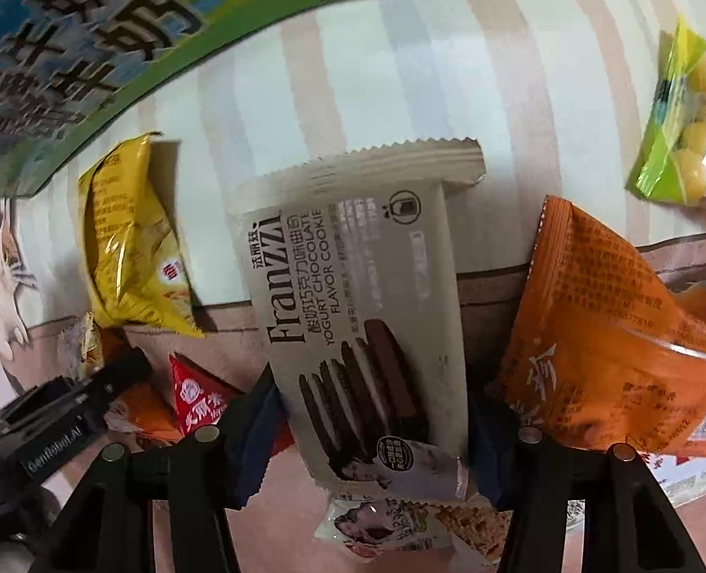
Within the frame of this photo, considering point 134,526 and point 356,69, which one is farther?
point 356,69

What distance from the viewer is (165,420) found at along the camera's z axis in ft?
0.518

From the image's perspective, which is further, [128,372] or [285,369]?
[128,372]

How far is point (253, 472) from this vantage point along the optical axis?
0.240ft

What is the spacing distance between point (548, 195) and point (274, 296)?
82 millimetres

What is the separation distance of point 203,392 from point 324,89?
0.132 m

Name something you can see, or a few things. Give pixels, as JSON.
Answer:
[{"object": "pale wafer packet", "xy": [414, 528]}]

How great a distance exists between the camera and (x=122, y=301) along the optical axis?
0.119m

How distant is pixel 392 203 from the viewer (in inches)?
2.73

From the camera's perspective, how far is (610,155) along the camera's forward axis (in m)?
0.075

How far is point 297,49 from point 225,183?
0.177 ft

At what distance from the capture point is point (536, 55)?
0.073 meters

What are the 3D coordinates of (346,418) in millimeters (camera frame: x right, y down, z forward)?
(-2, 36, 89)

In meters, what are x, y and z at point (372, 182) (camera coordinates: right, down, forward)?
(0.004, -0.022, 0.071)

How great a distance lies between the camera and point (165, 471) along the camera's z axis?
0.207ft

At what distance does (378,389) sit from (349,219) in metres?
0.042

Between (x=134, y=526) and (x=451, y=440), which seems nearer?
(x=134, y=526)

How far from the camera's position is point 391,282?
0.074 meters
